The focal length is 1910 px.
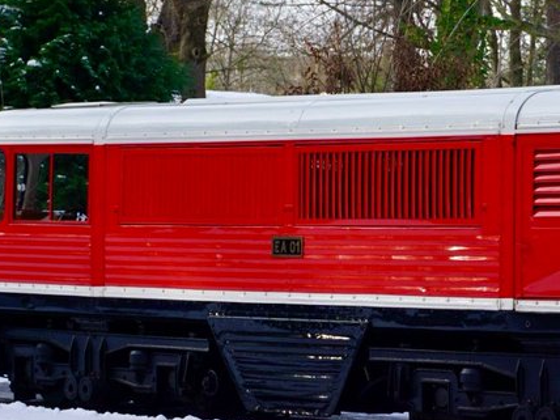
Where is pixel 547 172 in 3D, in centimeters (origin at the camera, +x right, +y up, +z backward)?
(209, 30, -1484)

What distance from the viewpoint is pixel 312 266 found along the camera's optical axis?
16249mm

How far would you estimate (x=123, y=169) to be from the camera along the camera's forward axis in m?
17.8

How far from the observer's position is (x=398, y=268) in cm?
1567

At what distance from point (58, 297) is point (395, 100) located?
4102mm

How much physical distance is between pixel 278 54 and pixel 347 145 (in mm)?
35350

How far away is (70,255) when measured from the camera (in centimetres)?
1812

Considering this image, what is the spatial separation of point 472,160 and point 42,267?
497cm

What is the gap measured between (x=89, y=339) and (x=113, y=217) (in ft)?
3.88

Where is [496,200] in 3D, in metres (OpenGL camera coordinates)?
(1.72, 0.07, -15.08)

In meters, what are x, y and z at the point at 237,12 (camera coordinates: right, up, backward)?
(-0.94, 4.36, -42.16)

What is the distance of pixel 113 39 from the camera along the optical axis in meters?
27.1

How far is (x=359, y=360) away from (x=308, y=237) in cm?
114

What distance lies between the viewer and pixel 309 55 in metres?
34.4

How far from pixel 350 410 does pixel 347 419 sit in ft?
2.02

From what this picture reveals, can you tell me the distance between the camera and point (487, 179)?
1517 centimetres

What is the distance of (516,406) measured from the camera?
14969 mm

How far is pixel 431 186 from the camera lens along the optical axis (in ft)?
51.1
